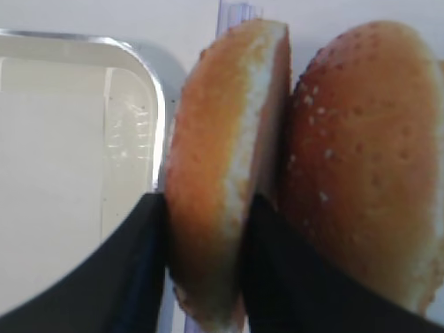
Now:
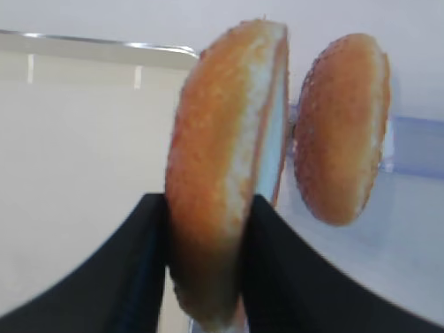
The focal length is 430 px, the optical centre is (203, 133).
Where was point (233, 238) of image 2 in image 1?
moved
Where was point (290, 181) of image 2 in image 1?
hidden
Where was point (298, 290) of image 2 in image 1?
on the gripper
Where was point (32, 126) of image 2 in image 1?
out of view
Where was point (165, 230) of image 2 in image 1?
on the gripper
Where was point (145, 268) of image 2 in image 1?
on the gripper
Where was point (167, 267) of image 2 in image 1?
on the gripper
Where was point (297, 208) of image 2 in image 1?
hidden
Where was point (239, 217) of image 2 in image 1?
moved
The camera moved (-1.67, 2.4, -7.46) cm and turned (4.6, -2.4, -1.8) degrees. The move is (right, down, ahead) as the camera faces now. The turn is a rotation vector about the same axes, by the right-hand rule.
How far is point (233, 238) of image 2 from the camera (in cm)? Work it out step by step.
Match in image 1: it moved, so can't triangulate
Depth ≈ 9.9 cm
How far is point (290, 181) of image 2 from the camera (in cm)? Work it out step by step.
Match in image 1: hidden, so can't triangulate
Depth ≈ 26.3 cm
